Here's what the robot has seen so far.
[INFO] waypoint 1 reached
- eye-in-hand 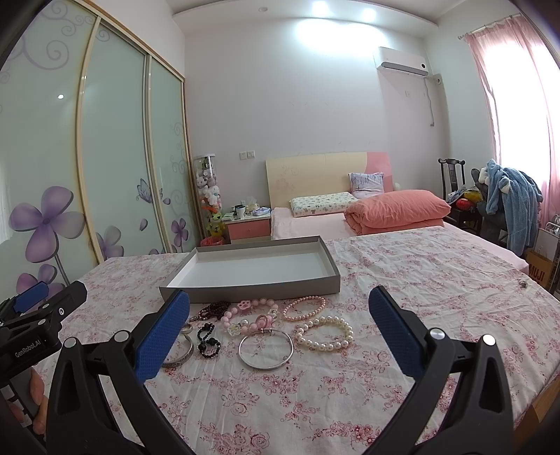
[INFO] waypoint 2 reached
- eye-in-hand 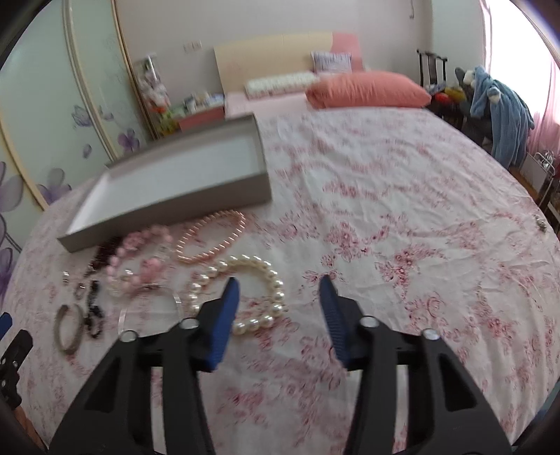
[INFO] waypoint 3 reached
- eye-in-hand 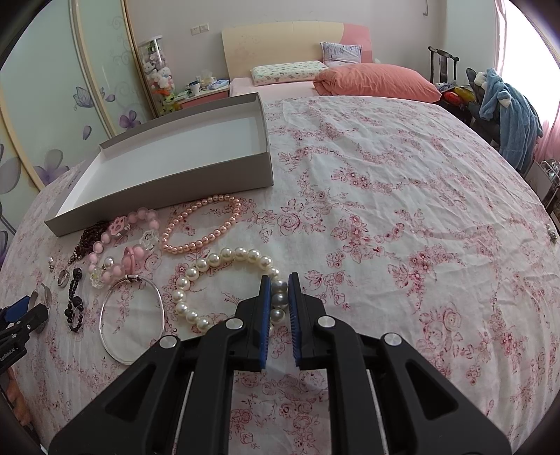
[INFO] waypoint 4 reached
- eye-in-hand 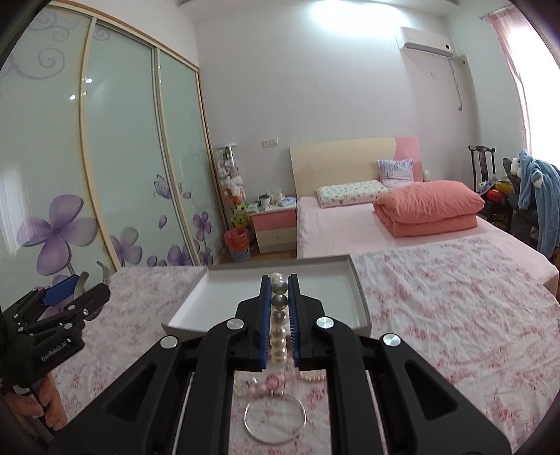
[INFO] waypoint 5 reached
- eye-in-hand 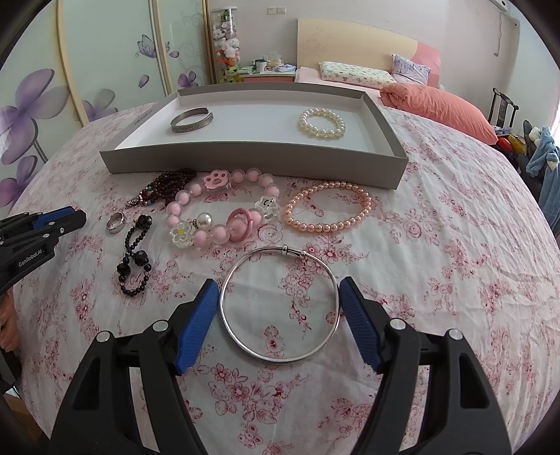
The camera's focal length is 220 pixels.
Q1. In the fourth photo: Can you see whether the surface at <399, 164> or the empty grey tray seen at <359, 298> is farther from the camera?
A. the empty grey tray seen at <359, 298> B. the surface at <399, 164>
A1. B

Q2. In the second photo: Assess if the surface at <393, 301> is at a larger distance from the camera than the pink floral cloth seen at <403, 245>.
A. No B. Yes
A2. A

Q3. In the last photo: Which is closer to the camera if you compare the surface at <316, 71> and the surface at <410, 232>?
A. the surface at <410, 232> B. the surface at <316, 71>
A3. A

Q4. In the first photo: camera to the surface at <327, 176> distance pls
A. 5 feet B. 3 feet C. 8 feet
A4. C

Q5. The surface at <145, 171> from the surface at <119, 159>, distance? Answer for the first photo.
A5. 1 foot

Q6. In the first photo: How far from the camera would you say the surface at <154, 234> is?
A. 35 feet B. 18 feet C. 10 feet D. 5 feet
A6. D

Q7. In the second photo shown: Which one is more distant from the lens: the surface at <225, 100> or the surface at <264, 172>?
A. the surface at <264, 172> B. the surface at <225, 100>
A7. B

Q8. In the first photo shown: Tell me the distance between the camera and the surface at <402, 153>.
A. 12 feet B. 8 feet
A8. B

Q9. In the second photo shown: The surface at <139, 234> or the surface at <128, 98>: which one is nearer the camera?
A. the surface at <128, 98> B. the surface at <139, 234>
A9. B

